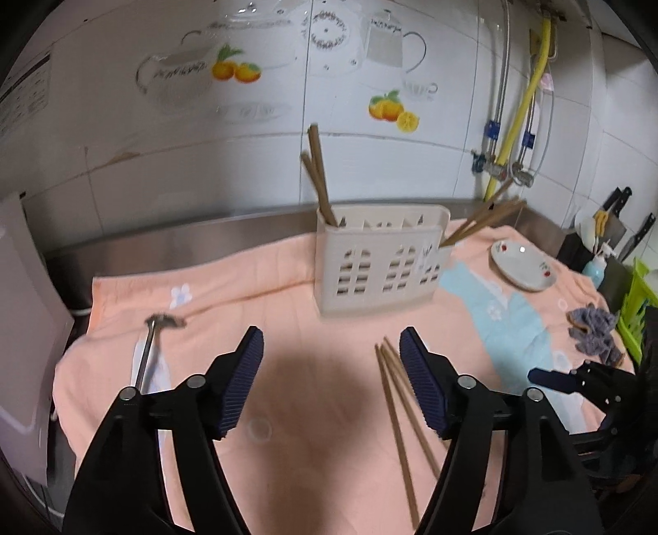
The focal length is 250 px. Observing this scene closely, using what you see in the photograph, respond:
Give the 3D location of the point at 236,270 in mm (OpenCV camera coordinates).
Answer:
(-135, 6, 344)

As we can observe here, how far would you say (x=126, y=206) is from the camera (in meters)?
0.270

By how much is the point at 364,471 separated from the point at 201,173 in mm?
398

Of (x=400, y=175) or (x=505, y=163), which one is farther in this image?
(x=505, y=163)

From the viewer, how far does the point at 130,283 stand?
298mm

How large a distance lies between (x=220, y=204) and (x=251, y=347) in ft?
0.954

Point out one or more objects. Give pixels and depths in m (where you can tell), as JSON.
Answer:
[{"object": "peach towel", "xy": [288, 453], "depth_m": 0.190}, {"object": "cream plastic utensil caddy", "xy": [381, 264], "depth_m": 0.296}, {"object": "green rack", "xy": [638, 296]}, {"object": "white board", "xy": [25, 329]}, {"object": "metal ladle", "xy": [147, 348], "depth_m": 0.225}, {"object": "grey cloth", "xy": [592, 333]}]

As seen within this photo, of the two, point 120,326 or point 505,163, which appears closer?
point 120,326

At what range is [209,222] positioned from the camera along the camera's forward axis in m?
0.314

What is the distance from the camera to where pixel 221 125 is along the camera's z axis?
269 mm

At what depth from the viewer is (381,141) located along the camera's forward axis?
36.1cm

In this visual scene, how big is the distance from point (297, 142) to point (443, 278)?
0.343 meters

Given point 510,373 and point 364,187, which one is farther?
point 364,187

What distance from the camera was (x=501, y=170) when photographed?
0.390 meters

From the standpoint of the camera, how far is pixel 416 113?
34.8 cm

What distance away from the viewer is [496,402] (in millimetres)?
62

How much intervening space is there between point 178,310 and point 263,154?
0.808ft

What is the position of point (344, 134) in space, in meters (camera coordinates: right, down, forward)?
(0.020, -0.193, 0.337)
